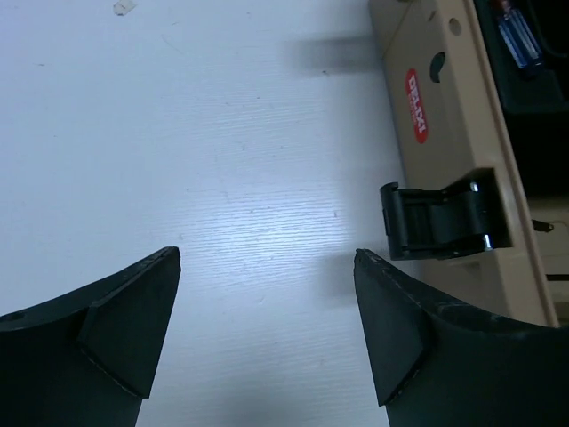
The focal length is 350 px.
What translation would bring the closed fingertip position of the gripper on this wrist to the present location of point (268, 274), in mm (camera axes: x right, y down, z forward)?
(-4, 43, 211)

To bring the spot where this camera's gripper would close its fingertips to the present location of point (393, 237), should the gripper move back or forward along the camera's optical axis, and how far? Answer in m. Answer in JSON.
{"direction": "forward", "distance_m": 0.076}

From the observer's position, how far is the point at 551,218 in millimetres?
388

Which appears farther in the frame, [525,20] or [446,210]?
[525,20]

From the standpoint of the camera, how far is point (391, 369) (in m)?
0.10

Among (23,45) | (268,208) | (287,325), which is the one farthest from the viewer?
(23,45)

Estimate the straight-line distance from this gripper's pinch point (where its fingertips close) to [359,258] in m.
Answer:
0.04

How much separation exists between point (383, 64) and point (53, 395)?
0.45 meters

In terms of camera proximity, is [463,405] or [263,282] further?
[263,282]

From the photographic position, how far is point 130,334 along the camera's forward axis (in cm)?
10.2

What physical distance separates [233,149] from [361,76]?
0.597 ft

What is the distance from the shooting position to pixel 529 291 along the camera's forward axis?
0.637 feet

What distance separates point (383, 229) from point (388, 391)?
0.29 meters

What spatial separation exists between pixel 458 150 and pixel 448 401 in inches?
7.79

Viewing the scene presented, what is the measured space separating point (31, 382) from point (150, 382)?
61mm

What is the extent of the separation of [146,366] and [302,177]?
297mm

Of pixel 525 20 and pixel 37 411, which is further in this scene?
pixel 525 20

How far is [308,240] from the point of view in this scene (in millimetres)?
371

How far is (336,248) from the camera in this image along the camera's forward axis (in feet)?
1.21

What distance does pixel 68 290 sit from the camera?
34.7cm

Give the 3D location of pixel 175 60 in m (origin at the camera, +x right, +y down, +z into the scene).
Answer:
(-0.123, -0.189, 0.417)

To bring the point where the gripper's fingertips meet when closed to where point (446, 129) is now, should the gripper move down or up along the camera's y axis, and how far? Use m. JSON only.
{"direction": "up", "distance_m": 0.086}

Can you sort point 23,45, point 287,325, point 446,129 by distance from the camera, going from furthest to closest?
1. point 23,45
2. point 287,325
3. point 446,129

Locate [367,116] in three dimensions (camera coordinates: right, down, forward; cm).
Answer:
(10.6, -11.9, 41.1)

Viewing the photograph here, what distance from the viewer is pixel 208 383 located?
33.2cm

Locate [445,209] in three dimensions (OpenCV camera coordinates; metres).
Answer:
(0.118, -0.005, 0.245)

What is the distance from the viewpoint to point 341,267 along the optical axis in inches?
14.39
